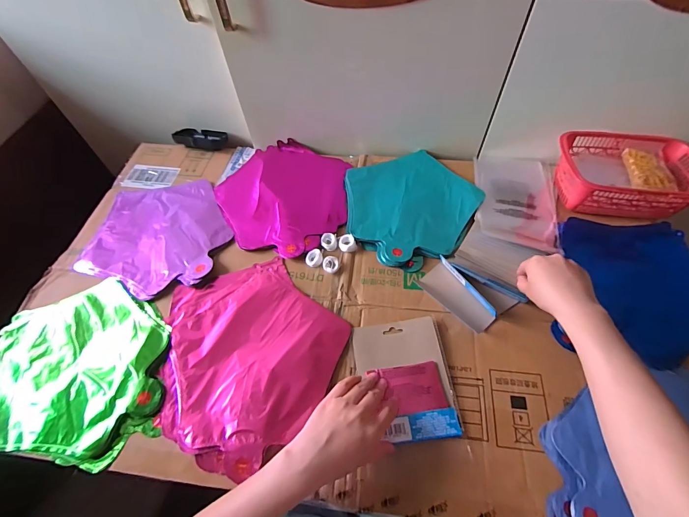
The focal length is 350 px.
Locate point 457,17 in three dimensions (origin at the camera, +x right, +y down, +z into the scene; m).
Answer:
(0.192, -0.410, 0.592)

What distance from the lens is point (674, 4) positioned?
45.6 cm

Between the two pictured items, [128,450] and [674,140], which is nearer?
[128,450]

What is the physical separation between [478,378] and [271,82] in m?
0.590

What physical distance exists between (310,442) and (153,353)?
0.859ft

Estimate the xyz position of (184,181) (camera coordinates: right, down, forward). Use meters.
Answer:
(-0.315, -0.151, 0.681)

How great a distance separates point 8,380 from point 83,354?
0.348 ft

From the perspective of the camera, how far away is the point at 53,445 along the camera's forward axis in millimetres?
428

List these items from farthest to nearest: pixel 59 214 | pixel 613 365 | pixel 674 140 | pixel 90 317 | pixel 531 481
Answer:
pixel 59 214
pixel 674 140
pixel 90 317
pixel 531 481
pixel 613 365

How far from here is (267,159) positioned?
0.706m

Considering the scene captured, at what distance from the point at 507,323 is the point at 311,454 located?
31.7cm

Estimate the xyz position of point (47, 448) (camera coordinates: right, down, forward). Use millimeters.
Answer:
(-365, 233, 426)

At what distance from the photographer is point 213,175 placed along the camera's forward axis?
2.249 ft

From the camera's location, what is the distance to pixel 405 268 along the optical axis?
1.811 ft

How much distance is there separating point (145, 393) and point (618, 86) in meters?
0.815

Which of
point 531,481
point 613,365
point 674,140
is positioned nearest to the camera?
point 613,365

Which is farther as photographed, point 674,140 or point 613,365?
point 674,140

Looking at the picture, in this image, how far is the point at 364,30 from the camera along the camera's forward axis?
599mm

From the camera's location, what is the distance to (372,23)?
594mm

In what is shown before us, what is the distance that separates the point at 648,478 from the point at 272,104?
2.354ft

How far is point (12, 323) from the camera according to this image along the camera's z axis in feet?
1.719

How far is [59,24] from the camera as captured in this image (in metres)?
0.763

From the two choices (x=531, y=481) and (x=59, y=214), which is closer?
(x=531, y=481)
